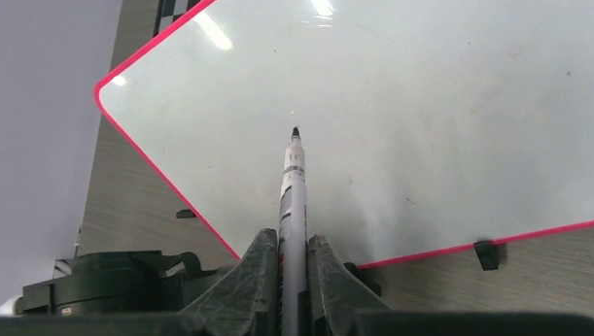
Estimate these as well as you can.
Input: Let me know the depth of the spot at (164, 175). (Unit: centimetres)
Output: 45.7 centimetres
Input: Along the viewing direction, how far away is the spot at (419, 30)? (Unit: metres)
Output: 0.286 metres
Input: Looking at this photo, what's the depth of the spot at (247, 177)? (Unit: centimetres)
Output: 41.1 centimetres
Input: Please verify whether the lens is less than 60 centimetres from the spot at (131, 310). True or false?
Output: true
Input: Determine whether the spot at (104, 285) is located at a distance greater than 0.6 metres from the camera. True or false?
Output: false
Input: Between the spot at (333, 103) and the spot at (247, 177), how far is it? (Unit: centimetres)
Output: 12.3 centimetres
